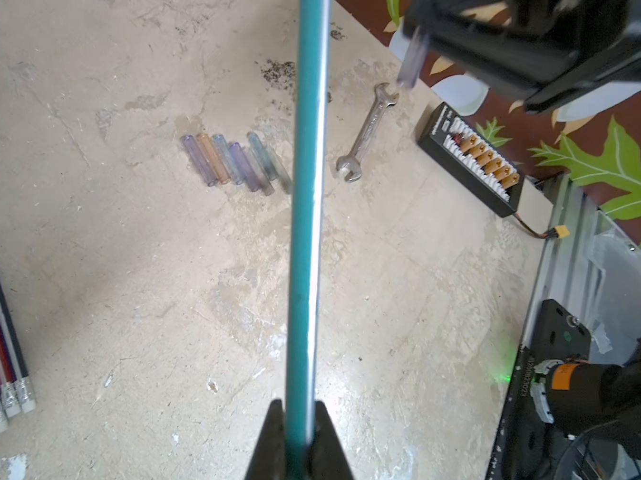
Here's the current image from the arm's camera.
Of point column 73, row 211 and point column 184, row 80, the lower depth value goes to point column 73, row 211.
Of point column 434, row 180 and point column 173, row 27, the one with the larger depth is point column 434, row 180.
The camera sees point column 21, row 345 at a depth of 19.6 centimeters.
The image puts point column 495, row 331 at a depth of 36.5 centimeters.
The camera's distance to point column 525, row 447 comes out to 32.2 centimeters.
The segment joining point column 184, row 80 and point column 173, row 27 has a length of 6.1 centimeters.
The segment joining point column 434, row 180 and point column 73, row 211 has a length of 36.7 centimeters.
